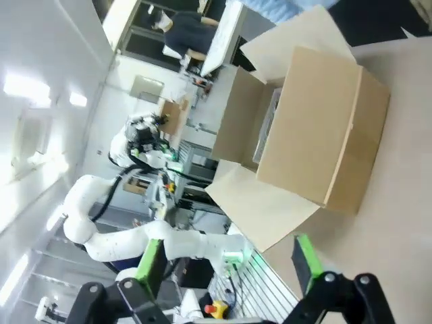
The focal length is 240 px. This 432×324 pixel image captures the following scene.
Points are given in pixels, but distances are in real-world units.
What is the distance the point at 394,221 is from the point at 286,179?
0.204m

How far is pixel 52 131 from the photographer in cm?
299.7

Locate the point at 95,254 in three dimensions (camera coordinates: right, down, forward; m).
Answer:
(-0.422, 0.300, 0.742)

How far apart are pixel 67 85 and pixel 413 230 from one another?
160.46 inches

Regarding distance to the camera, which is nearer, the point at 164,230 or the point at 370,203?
the point at 370,203

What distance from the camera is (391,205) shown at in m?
0.334

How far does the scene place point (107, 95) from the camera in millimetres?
5251

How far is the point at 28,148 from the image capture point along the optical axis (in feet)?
7.665

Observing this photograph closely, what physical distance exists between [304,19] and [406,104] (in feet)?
0.783

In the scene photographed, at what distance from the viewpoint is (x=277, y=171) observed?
15.47 inches

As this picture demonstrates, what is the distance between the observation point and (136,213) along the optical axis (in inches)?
196.96

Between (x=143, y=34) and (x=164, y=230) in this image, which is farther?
(x=143, y=34)

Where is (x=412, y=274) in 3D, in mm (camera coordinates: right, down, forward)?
(298, 162, 255)

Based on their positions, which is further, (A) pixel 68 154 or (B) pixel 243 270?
(A) pixel 68 154

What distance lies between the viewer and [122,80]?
209.08 inches

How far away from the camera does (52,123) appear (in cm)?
291.9

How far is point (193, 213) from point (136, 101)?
414.7cm

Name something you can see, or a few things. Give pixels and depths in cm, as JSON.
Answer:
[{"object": "box", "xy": [324, 134], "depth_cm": 36.8}]
